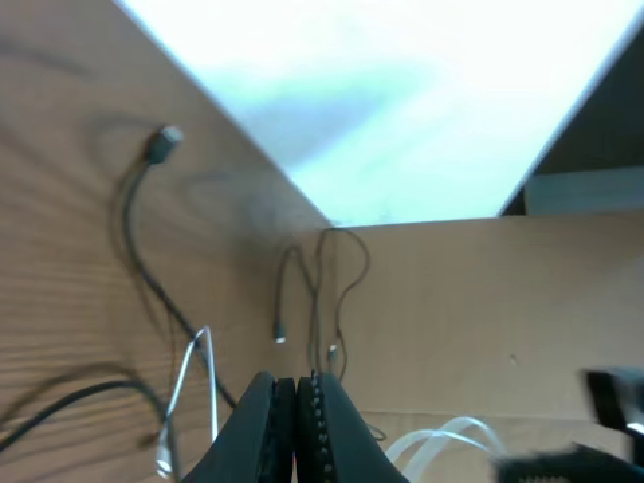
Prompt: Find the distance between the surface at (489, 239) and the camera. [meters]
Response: 0.967 meters

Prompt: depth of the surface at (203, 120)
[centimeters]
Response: 40.4 centimeters

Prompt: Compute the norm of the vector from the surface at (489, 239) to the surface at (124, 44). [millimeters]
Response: 850 millimeters

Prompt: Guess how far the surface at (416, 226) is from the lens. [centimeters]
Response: 100.6 centimeters

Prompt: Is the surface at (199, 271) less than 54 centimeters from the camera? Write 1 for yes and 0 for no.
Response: 1

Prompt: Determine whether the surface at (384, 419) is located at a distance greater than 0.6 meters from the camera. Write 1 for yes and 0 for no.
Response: 1

